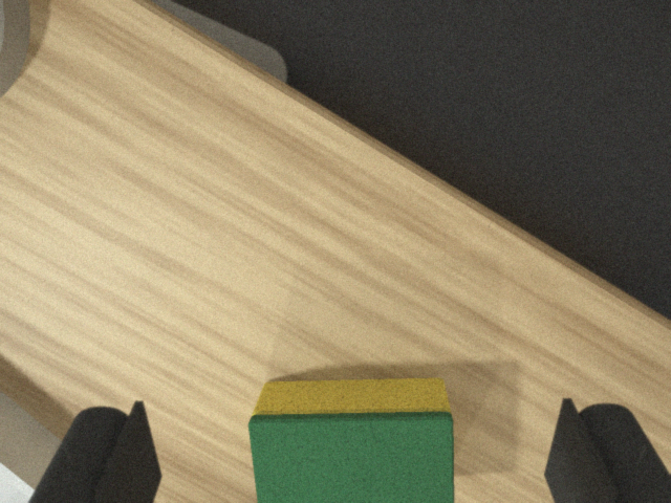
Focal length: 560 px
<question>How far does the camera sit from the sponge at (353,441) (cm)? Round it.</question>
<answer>24 centimeters.</answer>
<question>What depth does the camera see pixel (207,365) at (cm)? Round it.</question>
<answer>27 centimeters.</answer>
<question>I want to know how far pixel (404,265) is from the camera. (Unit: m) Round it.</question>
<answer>0.25 meters.</answer>
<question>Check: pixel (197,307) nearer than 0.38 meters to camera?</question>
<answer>Yep.</answer>
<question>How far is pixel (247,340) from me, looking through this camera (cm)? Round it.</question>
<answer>27 centimeters.</answer>
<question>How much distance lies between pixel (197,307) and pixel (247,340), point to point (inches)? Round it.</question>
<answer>1 inch.</answer>
